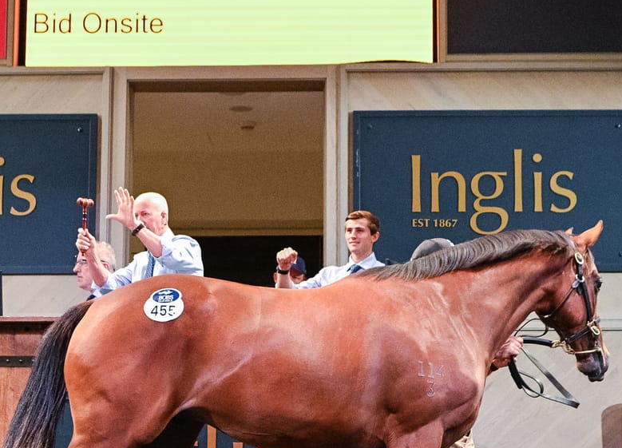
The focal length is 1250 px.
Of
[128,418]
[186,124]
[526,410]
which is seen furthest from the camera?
[186,124]

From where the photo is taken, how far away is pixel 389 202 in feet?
24.9

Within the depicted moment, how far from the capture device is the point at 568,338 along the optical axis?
201 inches

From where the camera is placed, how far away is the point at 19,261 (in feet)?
24.6

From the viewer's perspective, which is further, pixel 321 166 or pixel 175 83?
pixel 321 166

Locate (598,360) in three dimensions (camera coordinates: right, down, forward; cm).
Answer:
(116, 55, 509)

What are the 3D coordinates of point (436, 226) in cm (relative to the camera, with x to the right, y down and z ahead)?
(76, 2, 759)

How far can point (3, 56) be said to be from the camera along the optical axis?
7.73 metres

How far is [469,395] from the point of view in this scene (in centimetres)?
470

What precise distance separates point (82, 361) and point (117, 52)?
12.0ft

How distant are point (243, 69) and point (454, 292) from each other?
3.23m

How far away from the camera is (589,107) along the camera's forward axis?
7.70 m

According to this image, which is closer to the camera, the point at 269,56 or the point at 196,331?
the point at 196,331

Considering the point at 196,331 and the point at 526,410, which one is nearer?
the point at 196,331

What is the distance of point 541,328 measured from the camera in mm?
7825

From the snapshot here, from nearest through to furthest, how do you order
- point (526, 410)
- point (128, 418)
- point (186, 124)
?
1. point (128, 418)
2. point (526, 410)
3. point (186, 124)

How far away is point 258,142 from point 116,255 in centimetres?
446

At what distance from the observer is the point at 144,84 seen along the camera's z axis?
779 centimetres

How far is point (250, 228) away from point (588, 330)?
7886 millimetres

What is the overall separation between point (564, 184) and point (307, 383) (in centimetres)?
349

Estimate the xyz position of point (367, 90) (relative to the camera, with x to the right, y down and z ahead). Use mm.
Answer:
(348, -819, 7743)

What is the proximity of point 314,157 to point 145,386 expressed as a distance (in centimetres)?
797

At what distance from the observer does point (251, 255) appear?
42.0 ft
